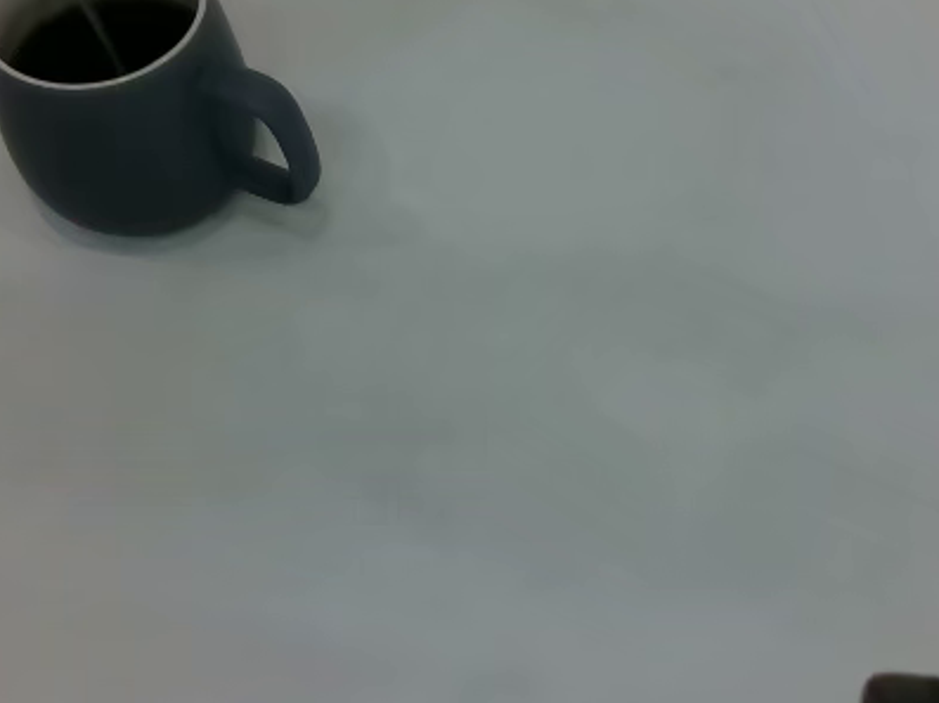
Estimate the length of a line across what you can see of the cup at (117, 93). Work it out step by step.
Actual span ≈ 9.2 cm
Edges: (4, 141), (235, 44)
Span in the image = √((235 - 4)² + (141 - 44)²) = 251 px
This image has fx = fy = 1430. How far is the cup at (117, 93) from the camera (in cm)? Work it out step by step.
Distance from the camera = focal length · actual span / span in the image = 1430 · 9.2 / 251 = 52.4 cm
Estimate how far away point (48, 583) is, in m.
0.497
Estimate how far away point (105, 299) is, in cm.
55.7
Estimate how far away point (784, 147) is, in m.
0.600
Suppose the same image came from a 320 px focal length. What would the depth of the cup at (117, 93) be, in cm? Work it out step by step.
Distance from the camera = focal length · actual span / span in the image = 320 · 9.2 / 251 = 11.7 cm
